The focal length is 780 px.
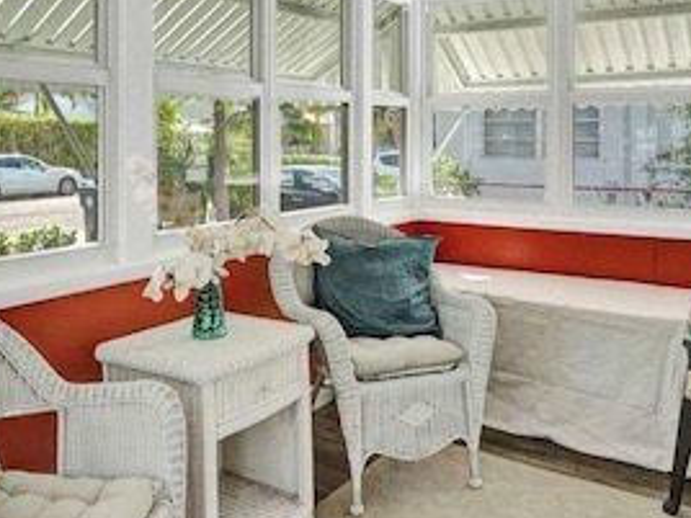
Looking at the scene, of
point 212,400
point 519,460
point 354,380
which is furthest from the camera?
point 519,460

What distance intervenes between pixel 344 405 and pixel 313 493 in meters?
0.32

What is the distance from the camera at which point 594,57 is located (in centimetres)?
436

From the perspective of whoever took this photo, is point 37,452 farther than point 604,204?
No

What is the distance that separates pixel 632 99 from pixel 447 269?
135 cm

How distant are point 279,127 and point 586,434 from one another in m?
1.93

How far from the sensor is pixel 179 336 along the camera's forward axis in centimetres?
264

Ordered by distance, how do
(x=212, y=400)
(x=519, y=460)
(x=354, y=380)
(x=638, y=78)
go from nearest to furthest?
(x=212, y=400) → (x=354, y=380) → (x=519, y=460) → (x=638, y=78)

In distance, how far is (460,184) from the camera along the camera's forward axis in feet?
15.9

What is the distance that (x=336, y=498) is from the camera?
3.11 meters

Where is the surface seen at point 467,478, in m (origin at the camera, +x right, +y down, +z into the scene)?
(0.48, 0.85, 3.35)

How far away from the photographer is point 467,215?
4.72m

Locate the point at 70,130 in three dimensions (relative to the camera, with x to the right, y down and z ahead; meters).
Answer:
(-0.97, -0.45, 2.64)

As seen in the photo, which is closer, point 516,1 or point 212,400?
point 212,400

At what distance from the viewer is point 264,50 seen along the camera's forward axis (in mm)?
3516

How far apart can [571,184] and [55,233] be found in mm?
2943

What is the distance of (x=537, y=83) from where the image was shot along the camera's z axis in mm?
4537

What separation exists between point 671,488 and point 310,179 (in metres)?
2.06

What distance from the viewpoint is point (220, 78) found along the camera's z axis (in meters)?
3.27

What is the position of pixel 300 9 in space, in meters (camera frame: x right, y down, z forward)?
(-0.23, -1.28, 3.85)

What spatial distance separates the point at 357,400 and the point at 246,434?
1.38 ft

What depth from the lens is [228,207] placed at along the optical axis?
349cm

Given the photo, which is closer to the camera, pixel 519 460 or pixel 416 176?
pixel 519 460
